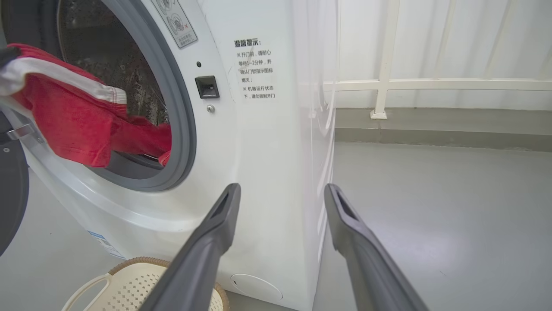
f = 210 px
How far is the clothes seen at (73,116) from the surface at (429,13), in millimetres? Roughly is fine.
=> about 1074 mm
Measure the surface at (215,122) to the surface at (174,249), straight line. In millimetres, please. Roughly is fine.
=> about 303 mm
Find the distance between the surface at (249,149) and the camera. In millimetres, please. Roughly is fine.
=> about 220 mm
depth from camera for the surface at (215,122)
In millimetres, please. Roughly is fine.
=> about 234 mm
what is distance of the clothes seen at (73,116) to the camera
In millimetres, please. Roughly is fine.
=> about 255 mm
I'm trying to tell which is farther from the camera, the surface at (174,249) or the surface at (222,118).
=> the surface at (174,249)
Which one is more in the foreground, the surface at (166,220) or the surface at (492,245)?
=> the surface at (166,220)
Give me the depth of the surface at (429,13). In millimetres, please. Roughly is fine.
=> about 747 mm
